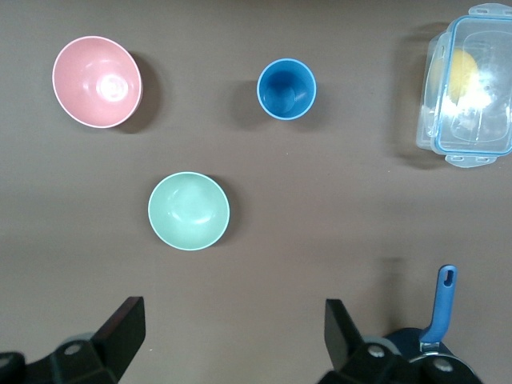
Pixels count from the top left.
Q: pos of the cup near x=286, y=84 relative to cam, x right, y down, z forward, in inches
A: (1.9, -7.2, 20.3)
